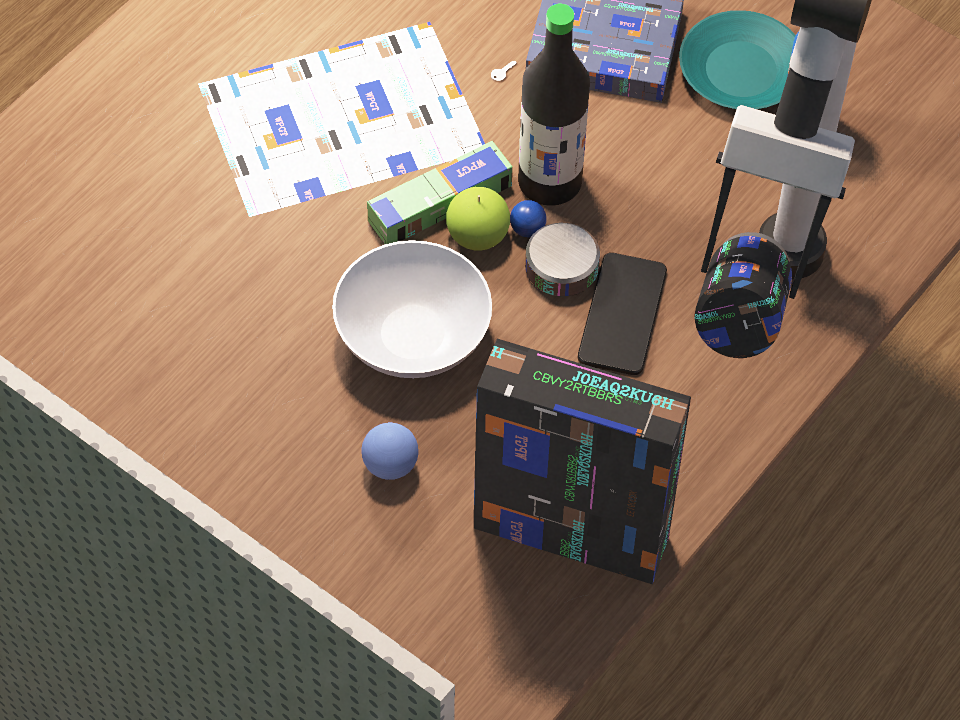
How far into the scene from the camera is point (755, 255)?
102.44 inches

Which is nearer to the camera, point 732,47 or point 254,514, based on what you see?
point 254,514

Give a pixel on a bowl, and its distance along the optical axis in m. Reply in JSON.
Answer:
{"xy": [412, 308], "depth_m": 2.978}

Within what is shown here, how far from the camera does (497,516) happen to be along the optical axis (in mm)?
2788

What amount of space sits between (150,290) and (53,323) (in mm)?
117

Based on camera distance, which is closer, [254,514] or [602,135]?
[254,514]

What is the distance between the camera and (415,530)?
2827mm

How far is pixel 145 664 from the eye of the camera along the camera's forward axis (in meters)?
2.789

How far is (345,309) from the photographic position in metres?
2.942

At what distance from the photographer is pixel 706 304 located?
8.398ft

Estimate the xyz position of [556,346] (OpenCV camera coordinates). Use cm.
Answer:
(8.7, -1.5, 295.8)

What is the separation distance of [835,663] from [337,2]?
114.7 centimetres

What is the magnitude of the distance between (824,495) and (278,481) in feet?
3.713

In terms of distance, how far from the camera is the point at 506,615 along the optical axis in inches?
109.20

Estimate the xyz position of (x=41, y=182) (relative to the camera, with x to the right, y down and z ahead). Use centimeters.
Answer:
(-51.7, -20.9, 307.2)

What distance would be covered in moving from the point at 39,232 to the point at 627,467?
0.823m

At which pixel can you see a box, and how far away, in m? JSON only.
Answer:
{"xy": [577, 460], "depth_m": 2.635}

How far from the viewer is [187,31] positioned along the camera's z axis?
125.92 inches

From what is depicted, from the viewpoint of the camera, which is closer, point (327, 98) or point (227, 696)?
point (227, 696)
